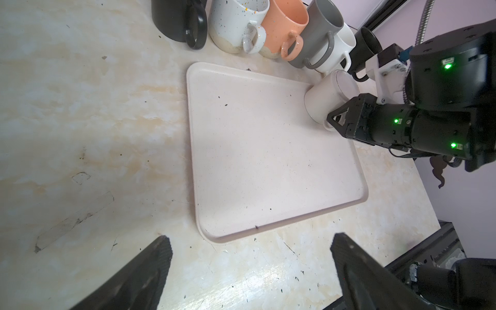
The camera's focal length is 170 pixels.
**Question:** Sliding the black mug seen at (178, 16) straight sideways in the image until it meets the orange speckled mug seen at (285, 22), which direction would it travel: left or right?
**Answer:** right

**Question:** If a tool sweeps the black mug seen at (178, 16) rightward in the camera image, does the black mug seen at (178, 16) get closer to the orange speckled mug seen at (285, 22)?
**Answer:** yes

